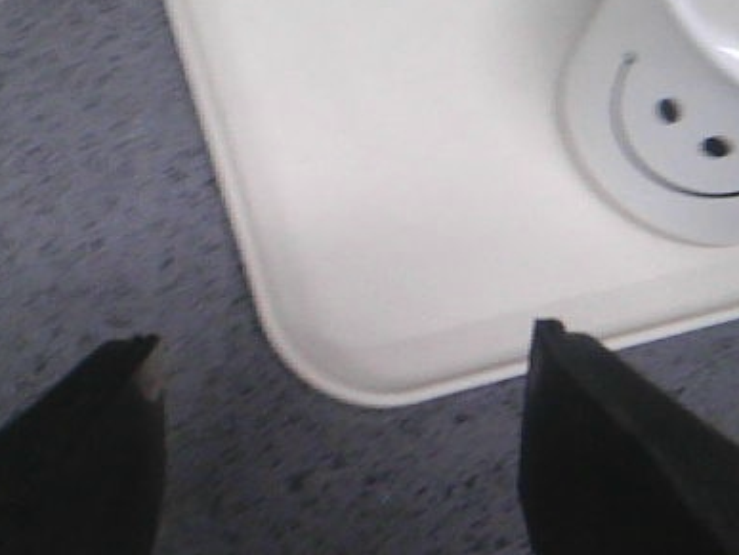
nearest to cam (the surface at [377, 491]|the surface at [650, 477]): The surface at [650, 477].
depth to the surface at [548, 338]: 0.114 meters.
the surface at [83, 21] z distance from camera: 0.291 meters.
the surface at [73, 180] range from camera: 0.274 meters.
depth at the surface at [613, 90]: 0.259 meters.
d(the surface at [377, 491], the surface at [83, 21]): 0.170 meters.
depth reading for the surface at [228, 266]: 0.273 meters.
